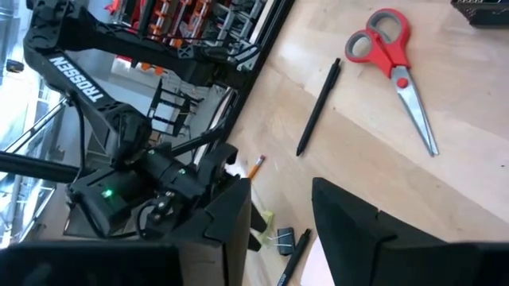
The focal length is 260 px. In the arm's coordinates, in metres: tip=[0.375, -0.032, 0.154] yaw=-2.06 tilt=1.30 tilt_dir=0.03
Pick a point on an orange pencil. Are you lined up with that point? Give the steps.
Orange pencil: pixel (260, 160)
Where the gripper would land, going straight down: (477, 242)
Gap right in the image ≈ -0.255 m
Gap up in the image ≈ 0.203 m
Image right, in the arm's axes = (cos(yaw), sin(yaw)) = (cos(-2.06), sin(-2.06)) = (-0.470, -0.883)
Image up, in the arm's axes = (-sin(yaw), cos(yaw)) = (0.883, -0.470)
Move = gap right * image right + gap up * image up = -0.255 * (-0.470, -0.883) + 0.203 * (0.883, -0.470) = (0.299, 0.130) m
Goal = tip + move = (0.375, -0.032) + (0.299, 0.130) = (0.674, 0.098) m
Length of the move = sqrt(0.299^2 + 0.130^2) = 0.326 m
Lined up (within 0.02 m)? 0.326 >= 0.02, so no
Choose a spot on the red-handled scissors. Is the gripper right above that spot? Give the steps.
Red-handled scissors: pixel (386, 55)
Where the gripper would land, going straight down: (477, 242)
Gap right in the image ≈ 0.006 m (measured parallel to the ground, though from here the point appears left of the landing spot)
Gap up in the image ≈ 0.190 m
Image right, in the arm's axes = (cos(yaw), sin(yaw)) = (cos(-2.06), sin(-2.06)) = (-0.470, -0.883)
Image up, in the arm's axes = (-sin(yaw), cos(yaw)) = (0.883, -0.470)
Move = gap right * image right + gap up * image up = 0.006 * (-0.470, -0.883) + 0.190 * (0.883, -0.470) = (0.165, -0.095) m
Goal = tip + move = (0.375, -0.032) + (0.165, -0.095) = (0.540, -0.127) m
Length of the move = sqrt(0.165^2 + (-0.095)^2) = 0.190 m
Lined up (within 0.02 m)? 0.190 >= 0.02, so no
